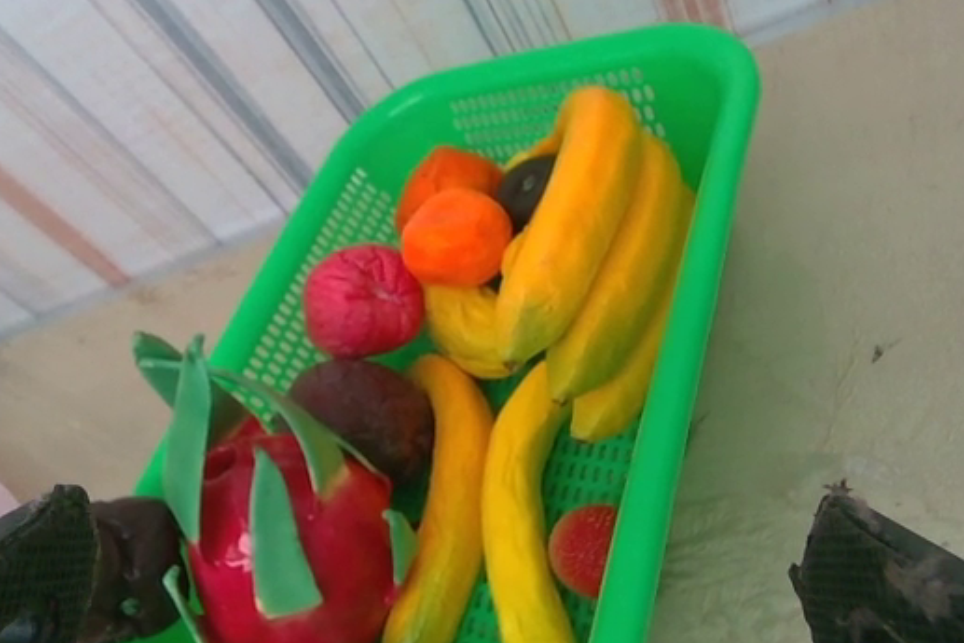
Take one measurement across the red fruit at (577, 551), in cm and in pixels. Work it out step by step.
True size ~ 3.4 cm
Endpoints: (570, 588), (587, 505)
Size in pixels = sqrt((587 - 570)**2 + (588 - 505)**2) = 85 px
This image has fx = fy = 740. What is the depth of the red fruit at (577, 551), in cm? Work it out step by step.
Depth = focal length * true size / size in pixels = 740 * 3.4 / 85 = 29.6 cm
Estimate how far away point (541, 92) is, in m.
0.44
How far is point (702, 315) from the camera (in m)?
0.27
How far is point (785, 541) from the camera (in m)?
0.30
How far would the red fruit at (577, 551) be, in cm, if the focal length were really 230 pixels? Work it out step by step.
Depth = focal length * true size / size in pixels = 230 * 3.4 / 85 = 9.2 cm
